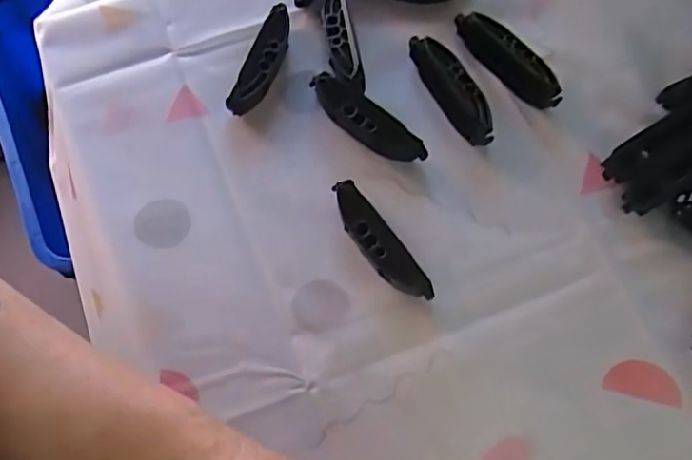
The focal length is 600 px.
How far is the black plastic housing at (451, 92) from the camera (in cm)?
36.5
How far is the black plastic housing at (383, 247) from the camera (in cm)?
33.6
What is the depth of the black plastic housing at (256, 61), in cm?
37.4
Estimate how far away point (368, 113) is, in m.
0.351
